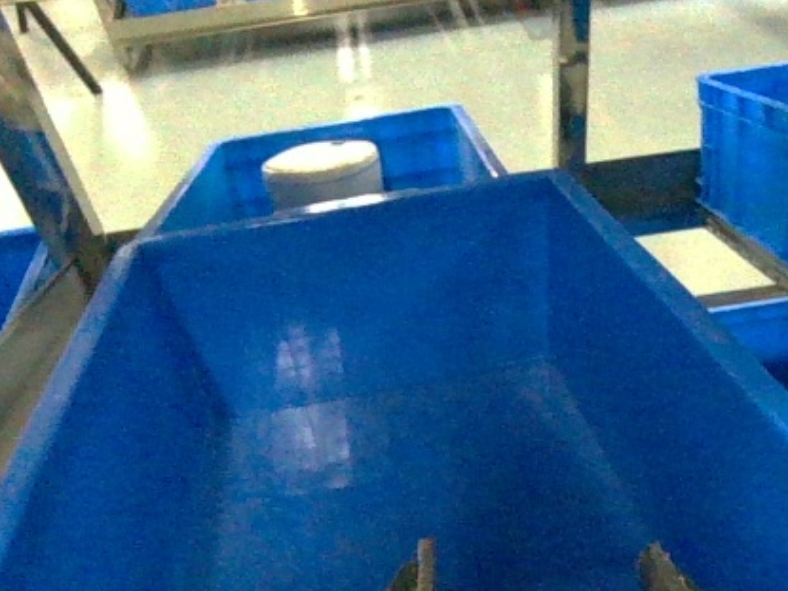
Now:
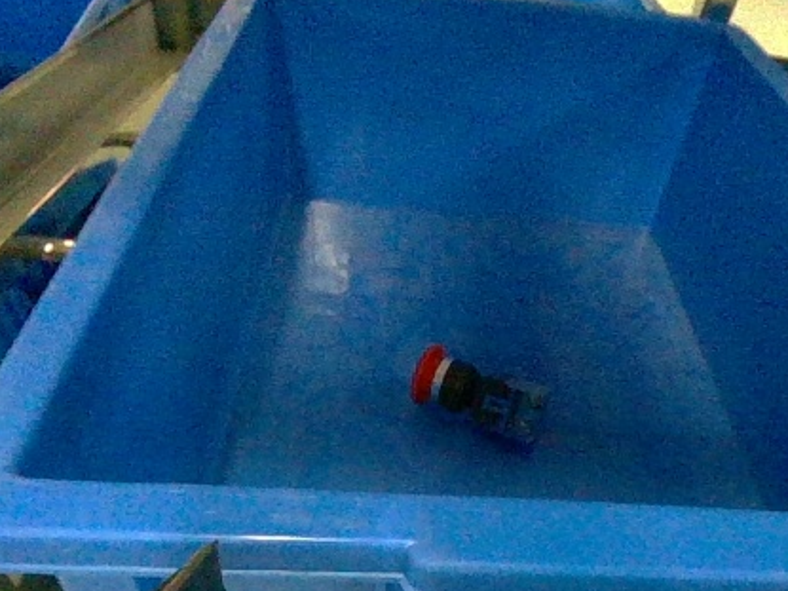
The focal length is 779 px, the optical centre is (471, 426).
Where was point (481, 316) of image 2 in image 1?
[401, 488]
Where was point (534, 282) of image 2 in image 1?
[447, 440]
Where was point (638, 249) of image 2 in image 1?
[539, 379]
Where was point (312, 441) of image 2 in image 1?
out of view
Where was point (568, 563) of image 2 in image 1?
out of view
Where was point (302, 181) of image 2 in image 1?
[221, 403]
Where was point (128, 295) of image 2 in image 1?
out of view
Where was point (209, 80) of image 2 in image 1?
[81, 373]
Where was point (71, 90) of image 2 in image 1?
[11, 370]
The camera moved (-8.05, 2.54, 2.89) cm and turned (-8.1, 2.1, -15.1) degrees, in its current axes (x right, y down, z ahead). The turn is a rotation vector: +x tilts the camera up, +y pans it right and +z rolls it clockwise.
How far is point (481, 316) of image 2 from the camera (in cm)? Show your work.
In image 1: (401, 488)
Lens distortion: small
With the camera's turn undone = (401, 488) rotated by (8.1, -2.1, 15.1) degrees = (373, 355)
Shift in x = 373 − 481 = -108 px
Pixels from centre = 373 − 471 = -98 px
Depth = (focal length × move right − pixels from centre × move ahead) ÷ shift = (779 × (-8.05) − (-98) × 2.89) ÷ (-108) = (-6270.95 − (-283.22)) ÷ (-108) = -5987.73 ÷ (-108) = 55.4 cm
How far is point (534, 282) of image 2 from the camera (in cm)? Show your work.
In image 1: (447, 440)
Lens distortion: small
With the camera's turn undone = (447, 440) rotated by (8.1, -2.1, 15.1) degrees = (430, 320)
Shift in x = 430 − 534 = -104 px
Pixels from centre = 430 − 471 = -41 px
Depth = (focal length × move right − pixels from centre × move ahead) ÷ shift = (779 × (-8.05) − (-41) × 2.89) ÷ (-104) = (-6270.95 − (-118.49)) ÷ (-104) = -6152.46 ÷ (-104) = 59.2 cm
